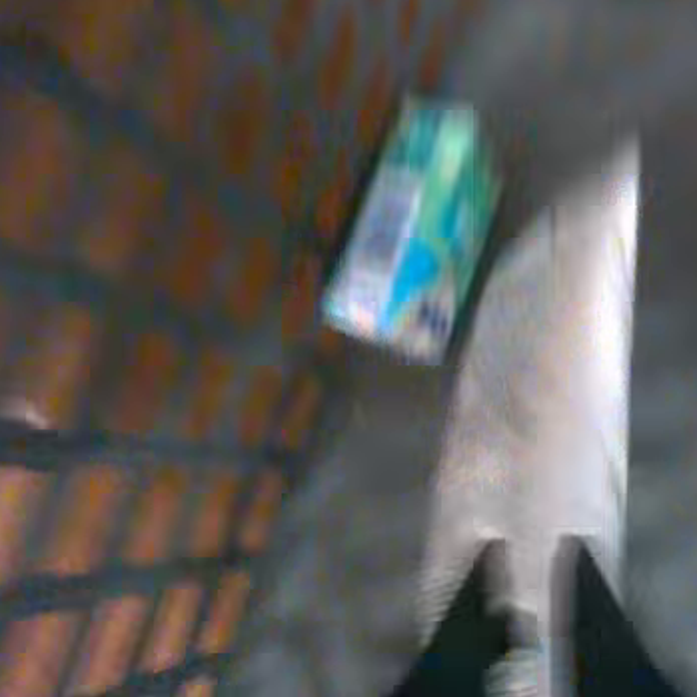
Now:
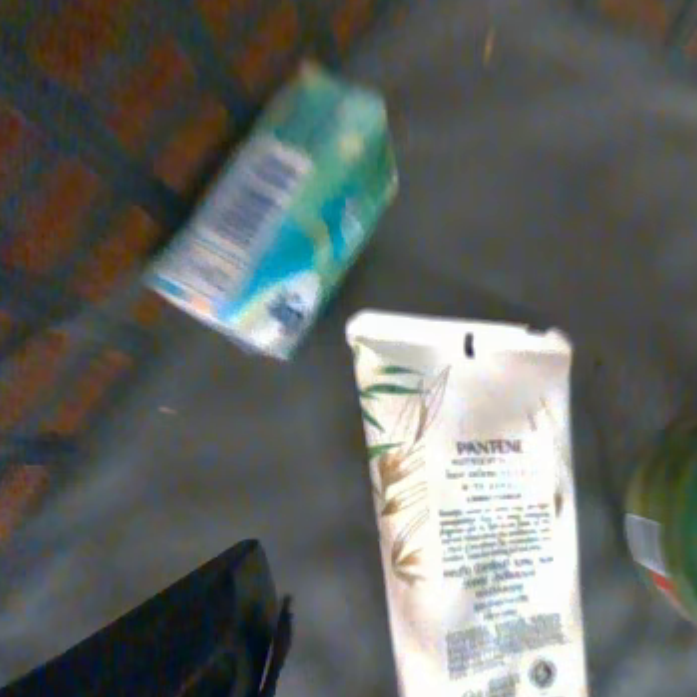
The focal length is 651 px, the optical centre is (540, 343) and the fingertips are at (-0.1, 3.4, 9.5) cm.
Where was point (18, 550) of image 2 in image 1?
[273, 544]
